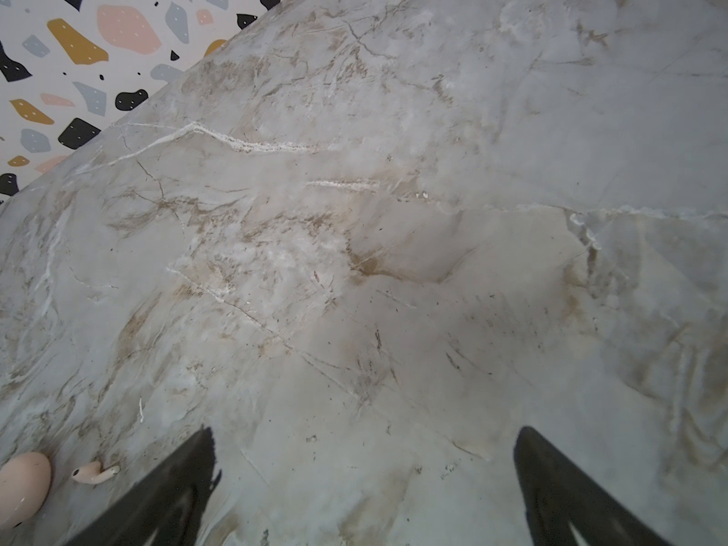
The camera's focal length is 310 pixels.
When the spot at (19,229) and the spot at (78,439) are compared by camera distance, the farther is the spot at (19,229).
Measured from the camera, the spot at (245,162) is 30.8 centimeters away.
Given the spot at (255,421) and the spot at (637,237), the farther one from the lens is the spot at (255,421).
